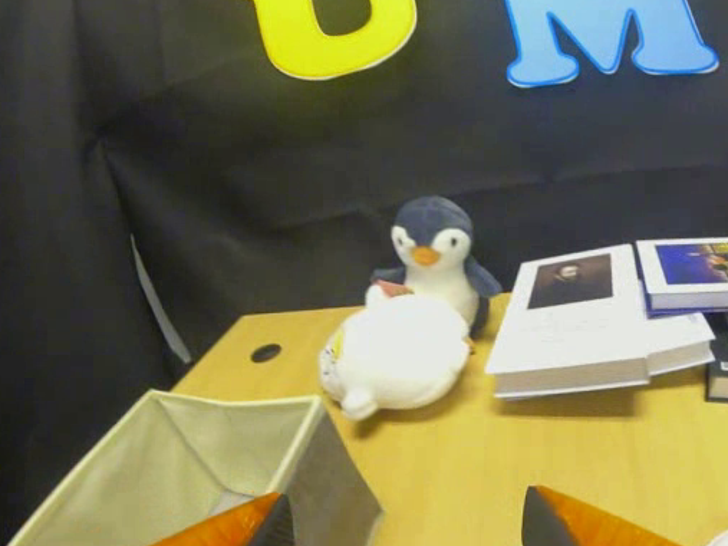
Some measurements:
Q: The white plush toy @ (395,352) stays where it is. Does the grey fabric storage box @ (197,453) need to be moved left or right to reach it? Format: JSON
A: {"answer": "right"}
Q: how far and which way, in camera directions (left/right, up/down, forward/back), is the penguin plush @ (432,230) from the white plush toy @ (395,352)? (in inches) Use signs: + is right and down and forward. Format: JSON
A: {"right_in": 1.8, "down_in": -6.6, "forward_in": 2.5}
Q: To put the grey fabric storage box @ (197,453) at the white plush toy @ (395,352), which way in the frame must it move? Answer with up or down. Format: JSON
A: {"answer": "up"}
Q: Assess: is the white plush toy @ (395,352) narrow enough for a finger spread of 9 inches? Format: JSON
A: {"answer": true}
